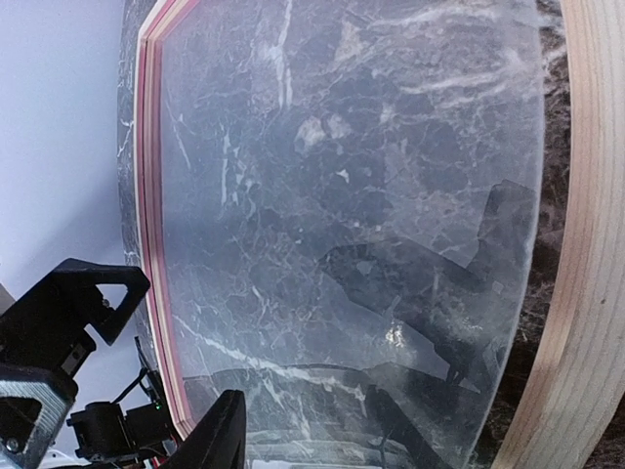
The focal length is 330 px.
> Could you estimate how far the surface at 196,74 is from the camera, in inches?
7.5 inches
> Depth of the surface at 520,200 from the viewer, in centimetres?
6.4 centimetres
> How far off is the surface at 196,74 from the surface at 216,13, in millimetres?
43 millimetres
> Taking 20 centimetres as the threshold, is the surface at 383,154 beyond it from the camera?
no
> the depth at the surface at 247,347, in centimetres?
18.1 centimetres
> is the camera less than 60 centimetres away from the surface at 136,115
yes
